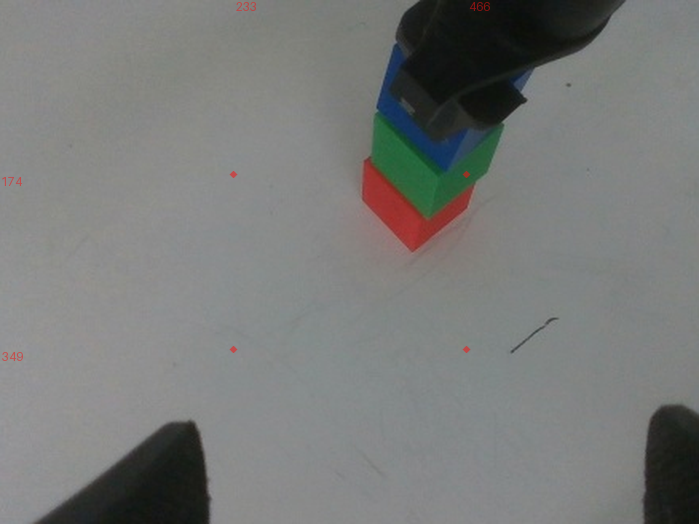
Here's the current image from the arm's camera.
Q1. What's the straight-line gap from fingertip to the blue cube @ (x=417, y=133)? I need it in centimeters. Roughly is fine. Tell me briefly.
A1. Looks like 25 cm.

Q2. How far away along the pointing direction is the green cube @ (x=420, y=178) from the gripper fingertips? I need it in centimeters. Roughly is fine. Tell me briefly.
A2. 26 cm along the approach axis.

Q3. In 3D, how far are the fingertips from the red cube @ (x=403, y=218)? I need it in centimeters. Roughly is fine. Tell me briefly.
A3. Around 31 cm, I'd say.

